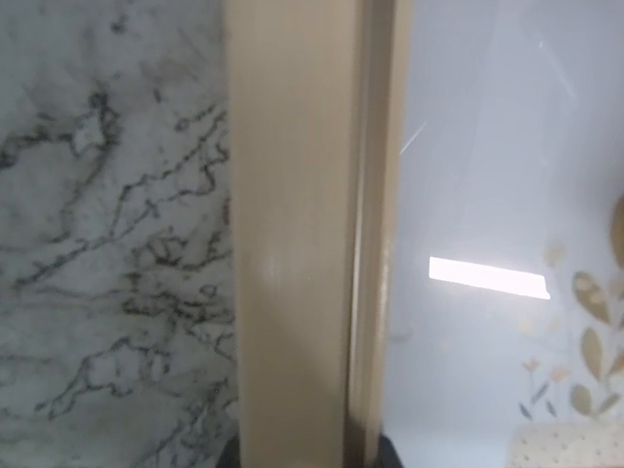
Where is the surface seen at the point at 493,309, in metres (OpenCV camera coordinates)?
(0.033, 0.012, 0.084)

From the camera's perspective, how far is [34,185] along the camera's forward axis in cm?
7.0

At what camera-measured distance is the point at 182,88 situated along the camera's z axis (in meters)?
0.067

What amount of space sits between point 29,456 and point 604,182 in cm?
11.5

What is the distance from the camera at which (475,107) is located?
0.069 meters

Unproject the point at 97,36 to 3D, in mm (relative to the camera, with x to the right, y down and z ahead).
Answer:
(-32, -27, 63)

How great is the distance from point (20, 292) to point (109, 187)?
0.024 meters

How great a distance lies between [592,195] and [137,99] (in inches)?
2.95

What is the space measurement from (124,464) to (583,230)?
0.096 m

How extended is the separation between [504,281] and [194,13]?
66 mm

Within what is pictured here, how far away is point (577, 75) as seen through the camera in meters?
0.068

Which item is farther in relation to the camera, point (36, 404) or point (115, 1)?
point (36, 404)

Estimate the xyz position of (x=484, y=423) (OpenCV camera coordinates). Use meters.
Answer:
(0.034, 0.035, 0.095)

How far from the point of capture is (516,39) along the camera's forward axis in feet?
0.214

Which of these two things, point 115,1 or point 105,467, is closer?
point 115,1

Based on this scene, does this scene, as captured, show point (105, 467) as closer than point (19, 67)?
No

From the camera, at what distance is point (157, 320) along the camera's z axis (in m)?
0.081

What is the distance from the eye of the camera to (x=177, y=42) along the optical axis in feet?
0.212

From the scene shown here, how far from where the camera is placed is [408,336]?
0.085 metres

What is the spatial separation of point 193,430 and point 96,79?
0.064 m

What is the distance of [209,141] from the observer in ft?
0.233
